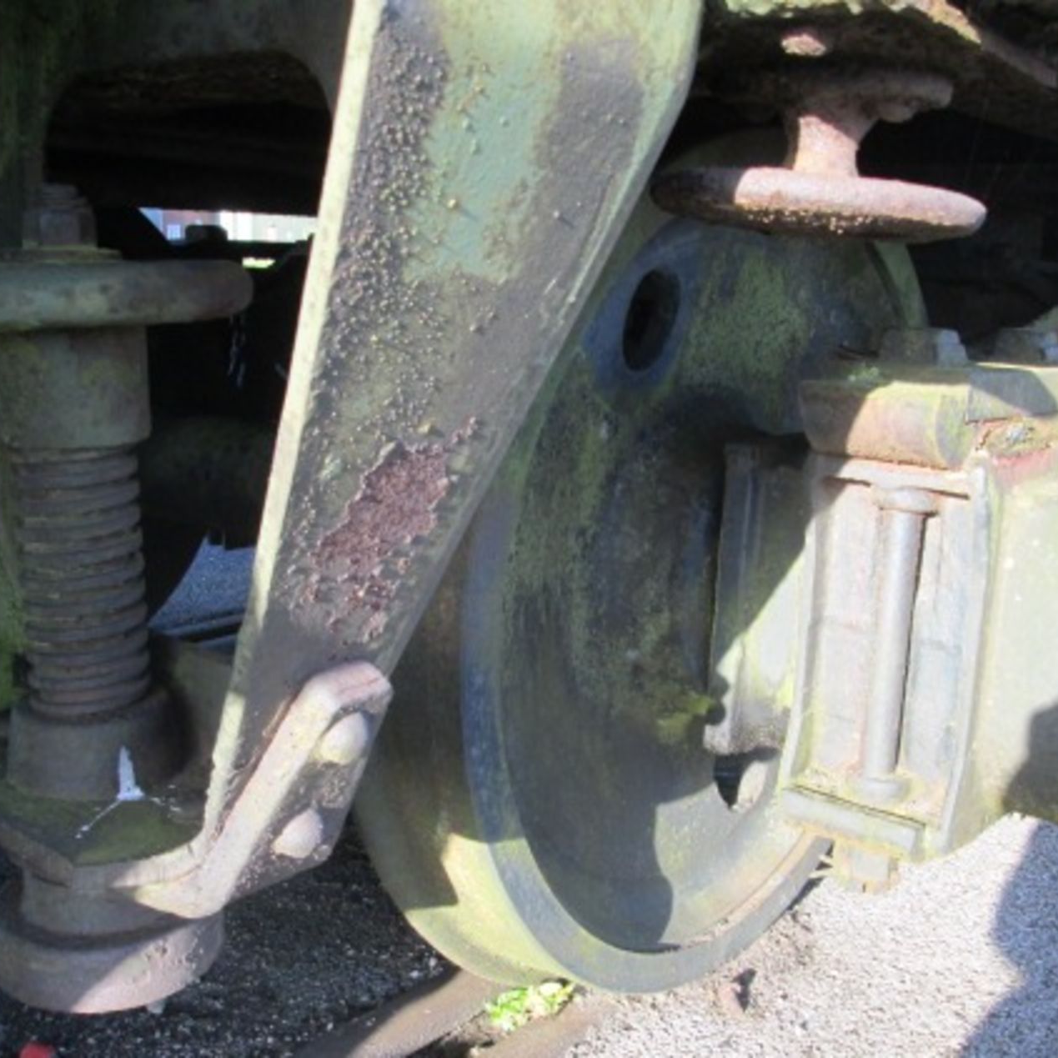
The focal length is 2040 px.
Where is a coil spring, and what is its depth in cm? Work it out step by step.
Location: (82, 579)
Opposite edges: (73, 452), (92, 714)
Size in pixels = √((92 − 73)² + (714 − 452)²) = 263 px
True size ≈ 26.0 cm
Depth = focal length × true size ÷ size in pixels = 2040 × 26.0 ÷ 263 = 201.7 cm
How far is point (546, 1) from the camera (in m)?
1.57
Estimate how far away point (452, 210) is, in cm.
158.2
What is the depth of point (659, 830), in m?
2.56
